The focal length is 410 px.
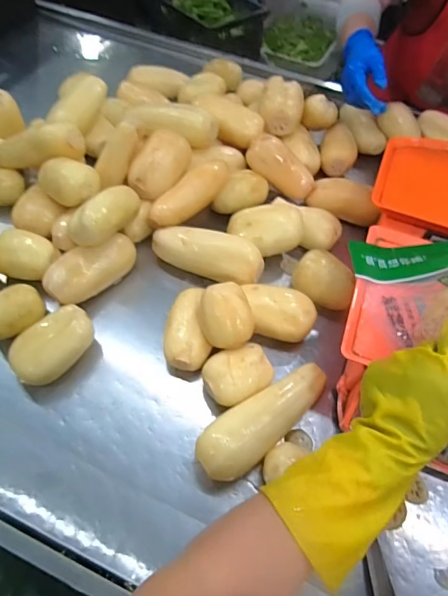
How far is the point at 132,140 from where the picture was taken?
66.9 cm

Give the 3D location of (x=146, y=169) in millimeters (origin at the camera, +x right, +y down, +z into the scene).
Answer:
(-127, -213, 683)

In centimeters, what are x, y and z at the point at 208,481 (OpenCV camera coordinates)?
(-2.0, 23.6, 53.0)

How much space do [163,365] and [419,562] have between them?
16.13 inches

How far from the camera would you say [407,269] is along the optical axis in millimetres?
579

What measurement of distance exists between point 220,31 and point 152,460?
164.2cm

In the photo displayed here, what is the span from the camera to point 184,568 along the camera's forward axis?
0.945 feet

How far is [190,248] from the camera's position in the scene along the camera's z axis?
0.66 metres

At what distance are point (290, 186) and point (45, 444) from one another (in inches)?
22.68

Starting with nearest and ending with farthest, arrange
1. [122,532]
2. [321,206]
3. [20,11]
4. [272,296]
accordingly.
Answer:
[122,532]
[272,296]
[321,206]
[20,11]

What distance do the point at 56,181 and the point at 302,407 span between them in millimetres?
490

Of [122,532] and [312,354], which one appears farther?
[312,354]

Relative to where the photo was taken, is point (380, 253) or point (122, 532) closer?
point (122, 532)

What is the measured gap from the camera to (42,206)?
68.2cm

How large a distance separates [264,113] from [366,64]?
19.3cm

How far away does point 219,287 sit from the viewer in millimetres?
577

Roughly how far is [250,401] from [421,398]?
0.24 meters

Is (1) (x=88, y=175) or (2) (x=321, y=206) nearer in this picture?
(1) (x=88, y=175)

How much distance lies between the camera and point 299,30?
200.6 cm

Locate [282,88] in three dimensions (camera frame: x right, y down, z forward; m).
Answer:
(0.111, -0.396, 0.784)

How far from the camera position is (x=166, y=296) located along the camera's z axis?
69.8cm

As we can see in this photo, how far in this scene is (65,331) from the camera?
58.0cm

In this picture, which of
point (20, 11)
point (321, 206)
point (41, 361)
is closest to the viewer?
point (41, 361)
